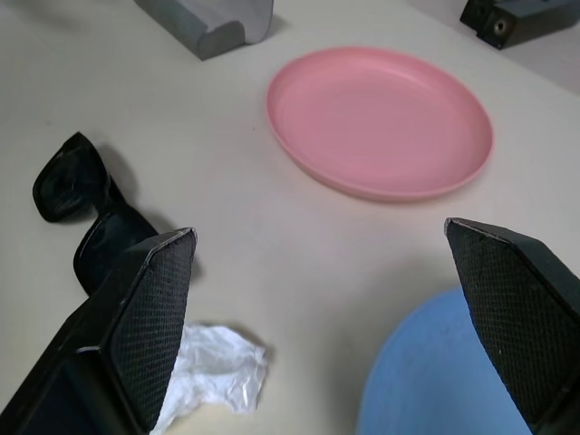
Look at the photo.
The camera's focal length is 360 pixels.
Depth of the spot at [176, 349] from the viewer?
0.08 m.

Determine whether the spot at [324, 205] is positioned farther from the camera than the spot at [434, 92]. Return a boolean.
False

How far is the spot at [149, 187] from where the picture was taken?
0.26 m.

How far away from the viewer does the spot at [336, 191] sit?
0.27 m.

